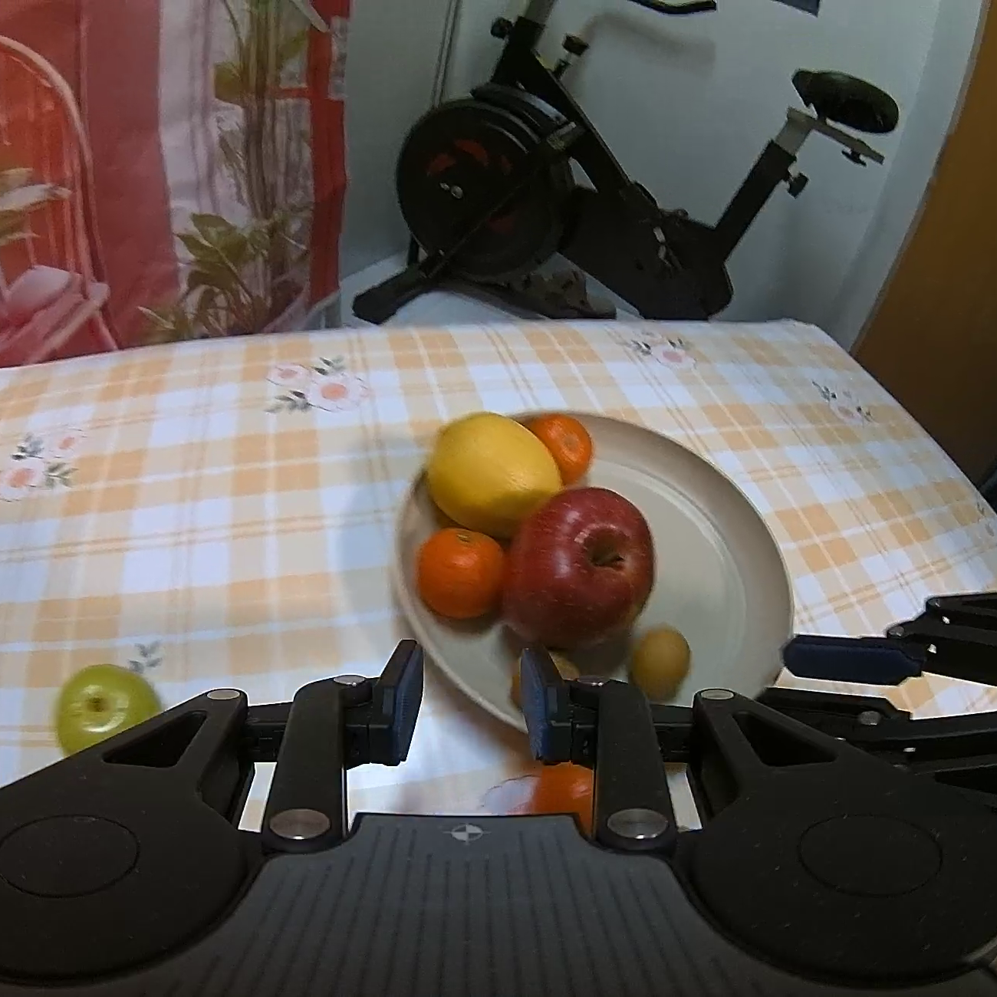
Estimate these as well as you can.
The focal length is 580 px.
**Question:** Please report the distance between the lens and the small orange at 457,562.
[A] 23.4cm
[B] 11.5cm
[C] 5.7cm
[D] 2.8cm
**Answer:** [A] 23.4cm

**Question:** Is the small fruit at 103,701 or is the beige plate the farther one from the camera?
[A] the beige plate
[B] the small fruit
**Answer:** [A] the beige plate

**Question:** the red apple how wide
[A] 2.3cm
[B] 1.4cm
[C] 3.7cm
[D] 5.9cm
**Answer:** [D] 5.9cm

